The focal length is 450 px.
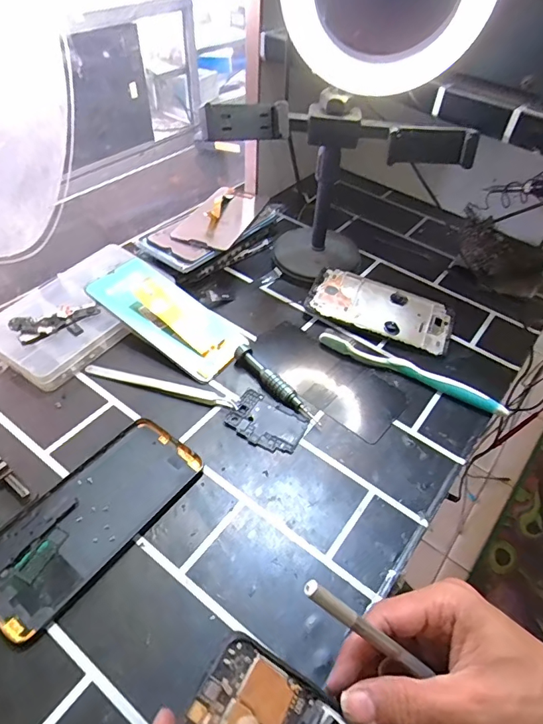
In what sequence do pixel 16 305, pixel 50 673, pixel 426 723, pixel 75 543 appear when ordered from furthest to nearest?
pixel 16 305 → pixel 75 543 → pixel 50 673 → pixel 426 723

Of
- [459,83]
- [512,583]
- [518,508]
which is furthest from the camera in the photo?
[518,508]

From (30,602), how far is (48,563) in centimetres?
2.5

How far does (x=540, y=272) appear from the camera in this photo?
0.548m

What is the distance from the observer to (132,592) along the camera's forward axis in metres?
0.301

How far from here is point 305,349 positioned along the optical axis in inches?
18.24

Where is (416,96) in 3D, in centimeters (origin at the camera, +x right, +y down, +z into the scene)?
(13.4, -24.5, 42.2)

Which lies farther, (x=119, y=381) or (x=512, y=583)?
(x=512, y=583)

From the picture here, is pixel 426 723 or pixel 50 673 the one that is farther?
pixel 50 673

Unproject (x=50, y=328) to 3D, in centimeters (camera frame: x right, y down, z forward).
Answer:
(-20.0, -3.0, 42.0)

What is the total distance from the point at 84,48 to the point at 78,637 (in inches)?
18.30

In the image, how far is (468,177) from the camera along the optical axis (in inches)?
22.38

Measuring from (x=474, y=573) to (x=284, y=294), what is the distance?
95.7 cm

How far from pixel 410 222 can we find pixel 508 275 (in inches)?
7.25

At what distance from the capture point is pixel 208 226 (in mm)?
547

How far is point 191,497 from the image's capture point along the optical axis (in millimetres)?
348

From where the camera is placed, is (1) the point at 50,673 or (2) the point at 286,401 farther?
(2) the point at 286,401

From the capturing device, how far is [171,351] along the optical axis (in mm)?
435

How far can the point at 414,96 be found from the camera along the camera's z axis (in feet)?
1.386

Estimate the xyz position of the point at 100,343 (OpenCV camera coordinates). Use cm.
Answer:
(-16.2, -1.8, 43.8)

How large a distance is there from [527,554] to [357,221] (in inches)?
39.35

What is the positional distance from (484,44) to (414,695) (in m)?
0.439

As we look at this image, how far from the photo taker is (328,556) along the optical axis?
32.0cm
